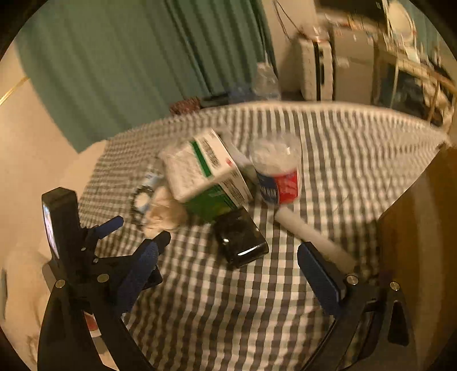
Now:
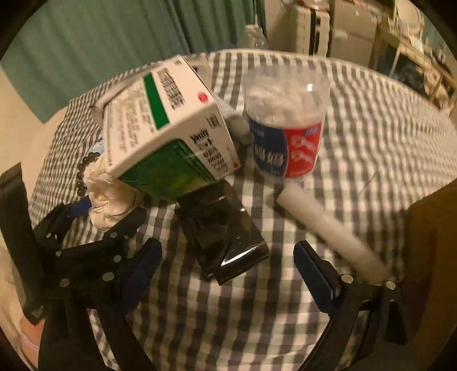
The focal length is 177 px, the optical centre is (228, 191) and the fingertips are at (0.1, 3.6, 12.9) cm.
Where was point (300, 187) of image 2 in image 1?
[289, 209]
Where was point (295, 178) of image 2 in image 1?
[288, 204]
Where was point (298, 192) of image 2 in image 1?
[288, 212]
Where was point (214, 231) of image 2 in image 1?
[235, 238]
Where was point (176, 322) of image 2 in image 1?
[206, 301]
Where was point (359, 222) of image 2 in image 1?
[334, 231]
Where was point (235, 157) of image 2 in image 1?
[248, 193]
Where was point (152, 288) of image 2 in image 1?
[191, 278]
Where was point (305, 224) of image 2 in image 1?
[293, 233]
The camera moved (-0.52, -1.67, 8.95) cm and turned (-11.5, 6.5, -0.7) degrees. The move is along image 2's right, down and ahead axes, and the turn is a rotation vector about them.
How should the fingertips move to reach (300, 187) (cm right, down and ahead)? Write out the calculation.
In image 1: (289, 209)
Lens distortion: small
With the camera's turn undone = (289, 209) rotated by (11.5, -6.5, 0.7) degrees = (267, 174)
Parallax in x = 267 - 300 = -33 px
Pixels from centre = 267 - 228 = 39 px
Depth = (focal length * move right - pixels from centre * move ahead) / parallax = (177 * (-0.52) - 39 * 8.95) / (-33) = (-92.04 - 349.05) / (-33) = -441.09 / (-33) = 13.4 cm
Right of the camera: about 5.8 cm
Down from the camera: about -0.3 cm
From the fingertips = (right, down, depth) - fingertips = (5.8, -0.3, 13.4) - (0.1, 3.6, 12.9) = (5.7, -3.9, 0.5) cm
If I closed now, would that point be between the fingertips? no
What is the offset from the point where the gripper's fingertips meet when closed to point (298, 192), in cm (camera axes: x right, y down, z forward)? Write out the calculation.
In image 1: (288, 212)
Lens distortion: small
With the camera's turn undone = (288, 212) rotated by (11.5, -6.5, 0.7) degrees = (266, 177)
Parallax in x = 266 - 298 = -32 px
Pixels from centre = 266 - 228 = 38 px
Depth = (focal length * move right - pixels from centre * move ahead) / parallax = (177 * (-0.52) - 38 * 8.95) / (-32) = (-92.04 - 340.1) / (-32) = -432.14 / (-32) = 13.5 cm
Right of the camera: about 5.7 cm
Down from the camera: about 0.1 cm
From the fingertips = (right, down, depth) - fingertips = (5.7, 0.1, 13.5) - (0.1, 3.6, 12.9) = (5.6, -3.5, 0.6) cm
If I closed now, would that point be between the fingertips? no
